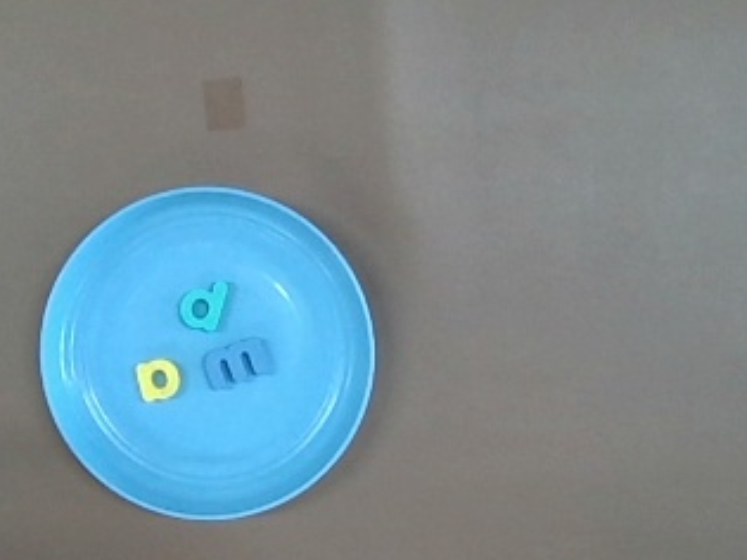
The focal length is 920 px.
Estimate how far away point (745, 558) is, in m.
0.57
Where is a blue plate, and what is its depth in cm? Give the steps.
Position in the image: (205, 340)
Edge pixels: (41, 353), (373, 353)
Size in pixels = 373 - 41 = 332 px
Physical size ≈ 19.8 cm
Depth = focal length * physical size / size in pixels = 920 * 19.8 / 332 = 54.9 cm
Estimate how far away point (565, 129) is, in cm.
54.9
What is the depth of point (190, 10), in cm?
54.6
